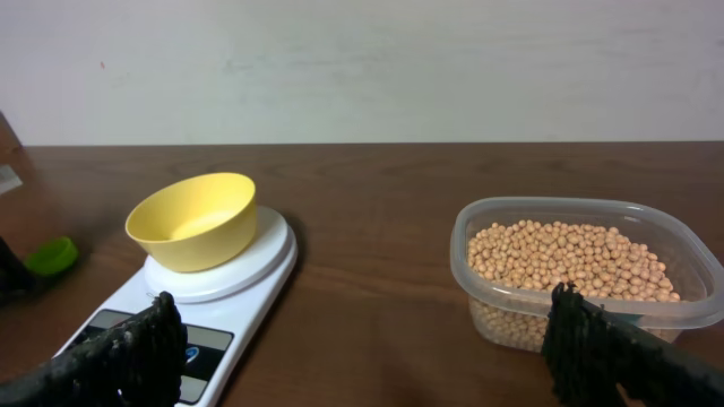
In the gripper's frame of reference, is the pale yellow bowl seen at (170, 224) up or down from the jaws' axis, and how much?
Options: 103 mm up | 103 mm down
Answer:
103 mm down
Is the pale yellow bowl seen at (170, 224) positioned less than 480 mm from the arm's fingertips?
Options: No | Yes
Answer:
Yes
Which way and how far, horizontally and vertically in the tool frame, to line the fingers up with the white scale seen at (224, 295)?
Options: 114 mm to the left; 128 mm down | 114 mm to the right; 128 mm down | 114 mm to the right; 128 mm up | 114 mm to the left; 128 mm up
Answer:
114 mm to the left; 128 mm down
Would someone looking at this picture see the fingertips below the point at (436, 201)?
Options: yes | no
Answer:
yes
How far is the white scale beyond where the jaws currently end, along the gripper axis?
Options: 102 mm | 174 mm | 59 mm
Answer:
174 mm
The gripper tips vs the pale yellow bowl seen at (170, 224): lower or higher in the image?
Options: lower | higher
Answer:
lower
